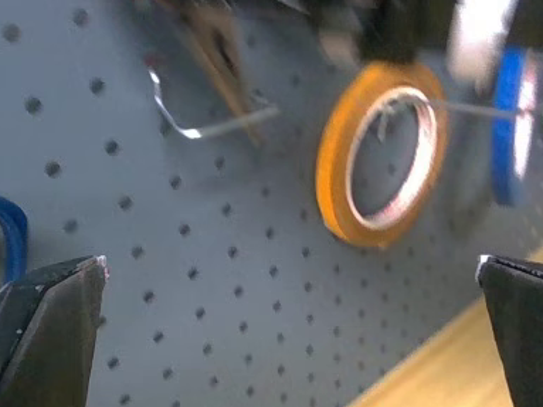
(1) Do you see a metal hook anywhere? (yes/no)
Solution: yes
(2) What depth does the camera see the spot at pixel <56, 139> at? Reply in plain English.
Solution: It's 200 mm away.
